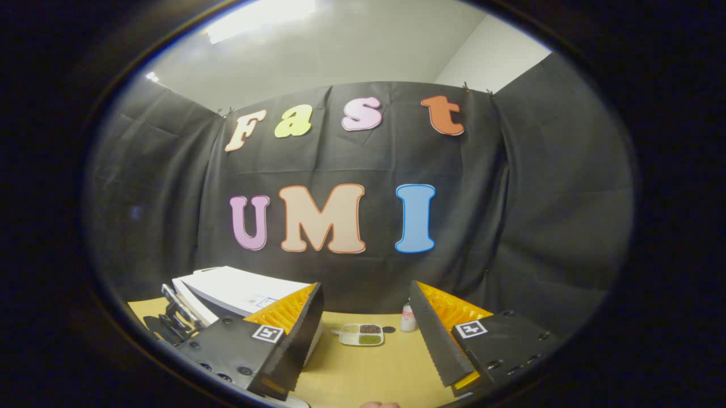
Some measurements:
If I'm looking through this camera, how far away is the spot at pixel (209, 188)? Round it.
82 cm
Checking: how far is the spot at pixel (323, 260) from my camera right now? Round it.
69 cm
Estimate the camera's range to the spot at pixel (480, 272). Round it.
62 cm
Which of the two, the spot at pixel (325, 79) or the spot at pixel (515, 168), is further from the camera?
the spot at pixel (325, 79)
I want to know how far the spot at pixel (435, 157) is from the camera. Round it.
67 cm
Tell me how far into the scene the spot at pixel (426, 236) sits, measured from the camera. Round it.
66 cm
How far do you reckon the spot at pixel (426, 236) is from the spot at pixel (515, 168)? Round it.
53 cm
